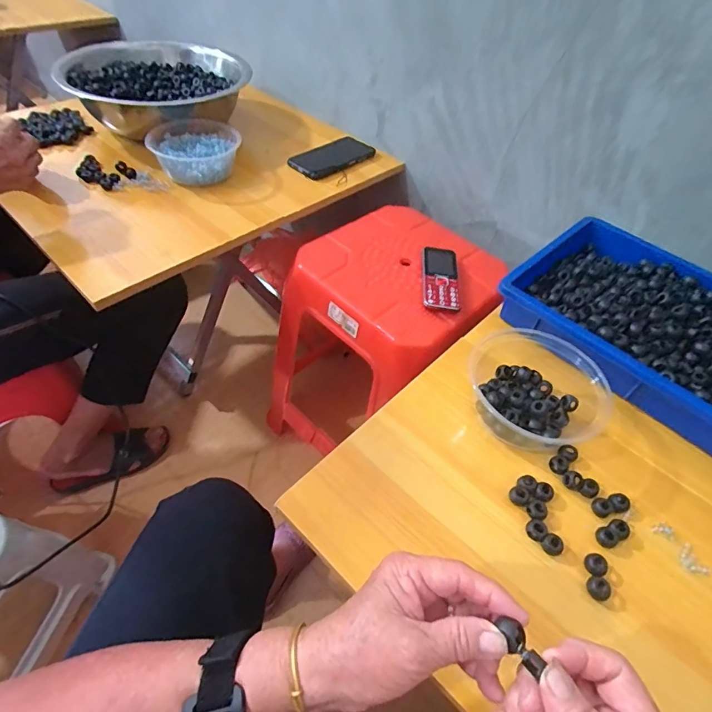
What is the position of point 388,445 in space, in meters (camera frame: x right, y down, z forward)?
(0.032, 0.089, 0.431)

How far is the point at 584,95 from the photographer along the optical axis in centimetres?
58.0

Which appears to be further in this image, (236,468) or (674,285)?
(236,468)

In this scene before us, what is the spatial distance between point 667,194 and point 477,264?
0.837 feet

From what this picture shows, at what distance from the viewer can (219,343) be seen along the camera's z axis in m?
1.198

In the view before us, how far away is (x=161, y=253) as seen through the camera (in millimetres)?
602

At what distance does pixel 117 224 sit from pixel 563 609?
721 mm

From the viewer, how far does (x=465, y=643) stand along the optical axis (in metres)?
0.236

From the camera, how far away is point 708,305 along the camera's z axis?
1.720 ft

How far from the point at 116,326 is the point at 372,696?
731mm

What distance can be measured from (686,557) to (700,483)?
0.091m

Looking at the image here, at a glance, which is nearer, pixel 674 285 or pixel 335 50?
pixel 674 285

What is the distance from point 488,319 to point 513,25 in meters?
0.407

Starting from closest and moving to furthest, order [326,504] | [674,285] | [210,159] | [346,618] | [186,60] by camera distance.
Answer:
[346,618], [326,504], [674,285], [210,159], [186,60]

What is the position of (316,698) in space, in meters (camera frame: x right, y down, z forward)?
(-0.022, 0.187, 0.236)

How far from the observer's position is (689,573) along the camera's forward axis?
1.230ft

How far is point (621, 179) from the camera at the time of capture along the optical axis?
597 mm

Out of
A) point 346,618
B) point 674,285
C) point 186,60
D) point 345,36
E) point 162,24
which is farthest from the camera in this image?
point 162,24

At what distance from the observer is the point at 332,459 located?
16.58 inches

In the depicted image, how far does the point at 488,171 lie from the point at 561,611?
64.1cm

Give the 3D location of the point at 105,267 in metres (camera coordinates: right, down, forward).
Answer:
(-0.335, -0.119, 0.581)

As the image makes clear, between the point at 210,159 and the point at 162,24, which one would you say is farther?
the point at 162,24

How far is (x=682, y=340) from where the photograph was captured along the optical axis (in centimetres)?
49.5
